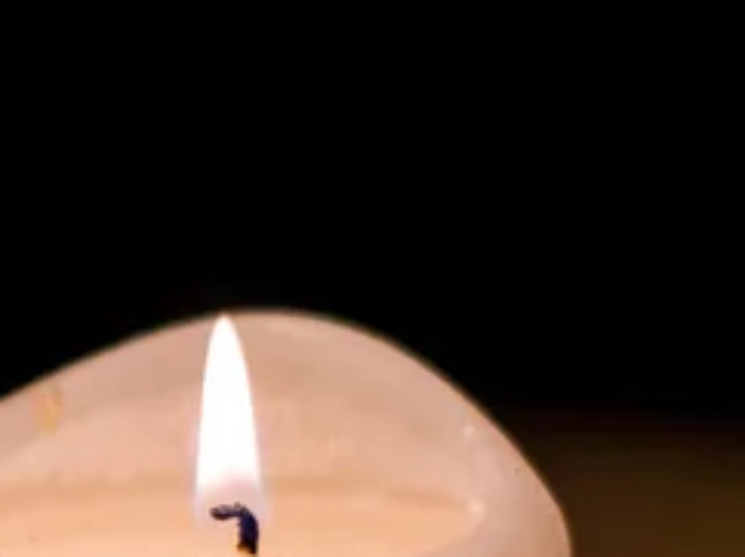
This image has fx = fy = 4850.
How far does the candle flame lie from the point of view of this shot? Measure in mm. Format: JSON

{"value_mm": 485}

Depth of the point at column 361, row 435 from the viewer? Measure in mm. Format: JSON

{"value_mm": 501}

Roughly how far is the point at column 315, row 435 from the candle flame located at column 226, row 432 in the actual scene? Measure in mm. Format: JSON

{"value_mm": 25}

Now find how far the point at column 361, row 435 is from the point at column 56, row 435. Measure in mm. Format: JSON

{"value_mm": 31}

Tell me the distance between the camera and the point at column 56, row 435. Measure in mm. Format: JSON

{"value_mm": 504}

